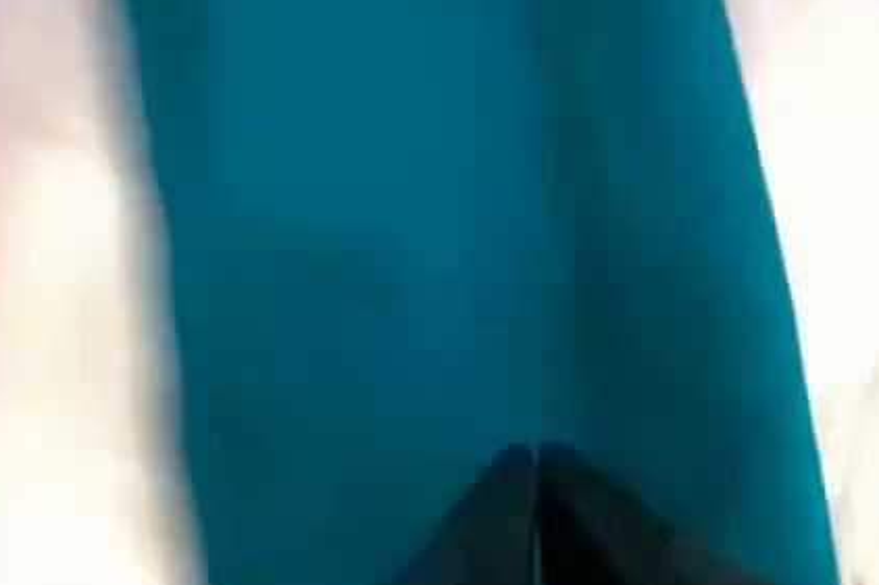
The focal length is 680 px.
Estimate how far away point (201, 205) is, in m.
0.158
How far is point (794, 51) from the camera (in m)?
0.136
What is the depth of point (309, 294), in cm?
15.1
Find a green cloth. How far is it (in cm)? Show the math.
Location: (478, 271)
Endpoints: (172, 298), (787, 282)
Span in pixels = √((787 − 172)² + (298 − 282)²) = 615 px
Actual span ≈ 13.4 cm
Depth = focal length × actual span ÷ span in pixels = 680 × 13.4 ÷ 615 = 14.8 cm
